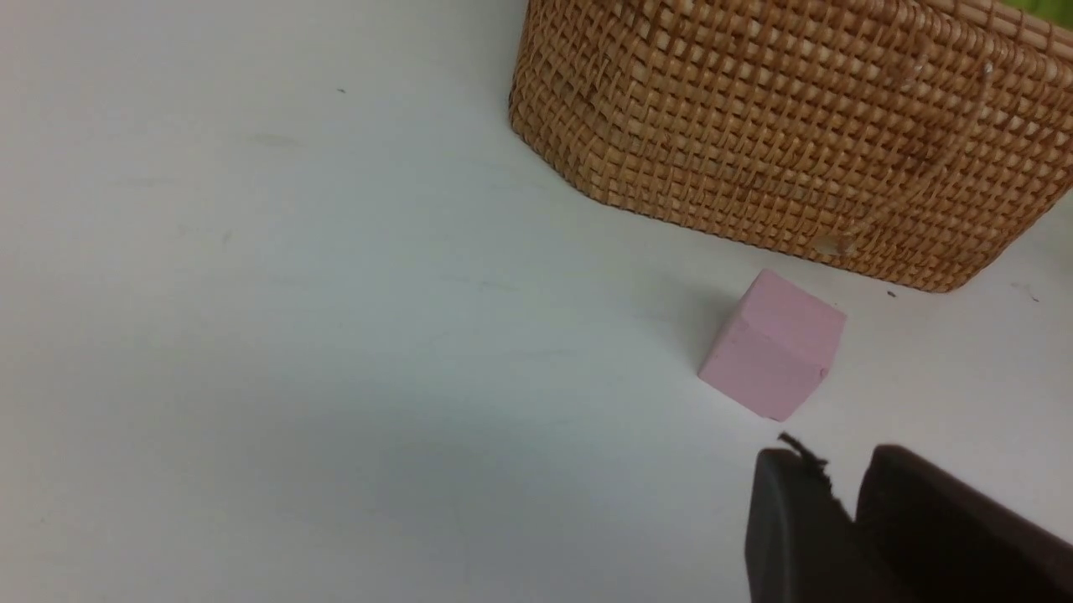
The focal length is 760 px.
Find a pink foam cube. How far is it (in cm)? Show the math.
Location: (769, 361)
Opposite edges: (743, 404), (807, 294)
Span in pixels = √((807 - 743)² + (404 - 294)²) = 127 px
Physical span ≈ 4.5 cm
Depth = focal length · physical span / span in pixels = 760 · 4.5 / 127 = 26.9 cm
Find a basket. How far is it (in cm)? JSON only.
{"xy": [840, 132], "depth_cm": 30.1}
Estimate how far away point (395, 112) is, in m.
0.329
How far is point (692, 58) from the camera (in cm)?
28.0
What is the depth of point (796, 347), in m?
0.250
